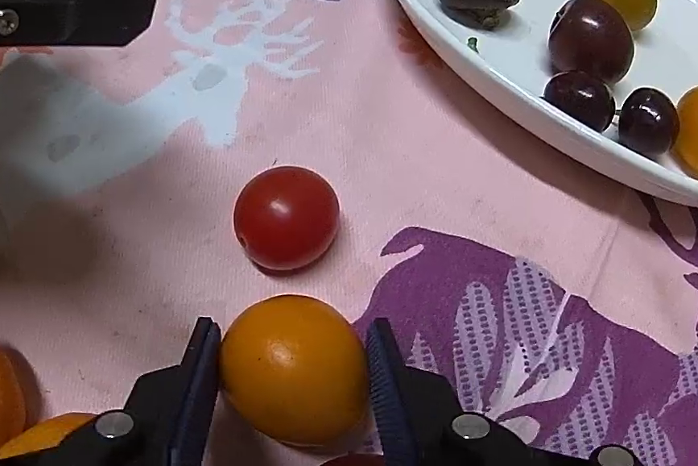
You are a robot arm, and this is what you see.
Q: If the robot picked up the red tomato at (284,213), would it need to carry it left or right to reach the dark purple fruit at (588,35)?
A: right
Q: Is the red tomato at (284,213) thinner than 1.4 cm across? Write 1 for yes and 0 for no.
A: 0
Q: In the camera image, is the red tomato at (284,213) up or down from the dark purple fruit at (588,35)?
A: down
